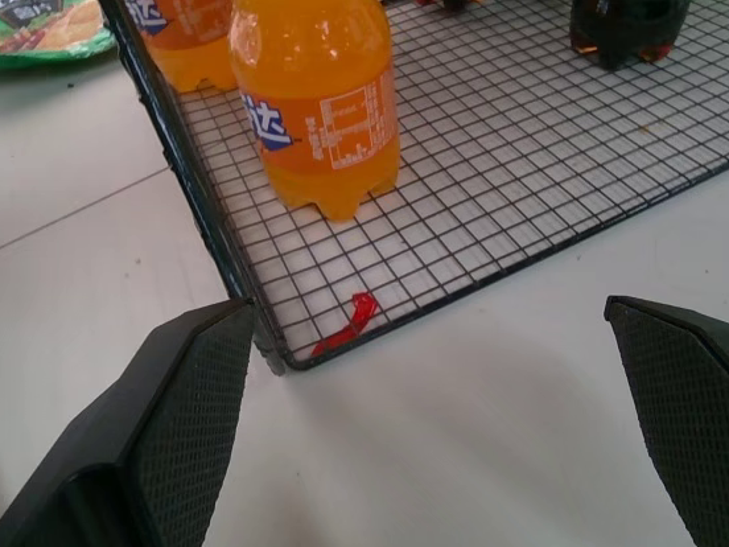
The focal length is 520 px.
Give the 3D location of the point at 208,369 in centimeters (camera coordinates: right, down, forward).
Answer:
(-2.4, 1.4, 8.0)

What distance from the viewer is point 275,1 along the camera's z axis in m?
0.173

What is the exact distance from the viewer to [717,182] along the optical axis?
223 mm

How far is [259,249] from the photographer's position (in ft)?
0.772

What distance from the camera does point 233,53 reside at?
200mm

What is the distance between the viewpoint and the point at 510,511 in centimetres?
15.0

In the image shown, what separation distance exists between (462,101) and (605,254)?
0.127 m

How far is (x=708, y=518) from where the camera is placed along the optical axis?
72 mm

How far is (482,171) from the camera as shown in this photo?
0.248 meters

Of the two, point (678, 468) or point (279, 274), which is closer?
point (678, 468)

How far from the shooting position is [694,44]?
296 millimetres

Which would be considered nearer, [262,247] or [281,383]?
[281,383]

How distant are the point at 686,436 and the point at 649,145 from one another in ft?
0.686

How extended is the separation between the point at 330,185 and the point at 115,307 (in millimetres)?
104

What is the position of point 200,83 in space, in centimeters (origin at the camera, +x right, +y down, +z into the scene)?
(-10.3, -11.9, 32.7)

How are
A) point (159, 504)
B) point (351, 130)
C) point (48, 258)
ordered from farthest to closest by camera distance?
point (48, 258)
point (351, 130)
point (159, 504)

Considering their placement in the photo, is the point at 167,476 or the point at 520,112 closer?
the point at 167,476

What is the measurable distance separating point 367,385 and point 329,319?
33 millimetres

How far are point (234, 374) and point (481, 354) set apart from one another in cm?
11.4

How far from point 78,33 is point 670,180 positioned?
371mm

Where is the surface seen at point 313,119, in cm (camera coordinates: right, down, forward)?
(-2.0, -6.0, 20.2)

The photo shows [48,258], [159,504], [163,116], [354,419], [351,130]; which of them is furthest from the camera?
[48,258]

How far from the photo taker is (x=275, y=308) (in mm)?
212
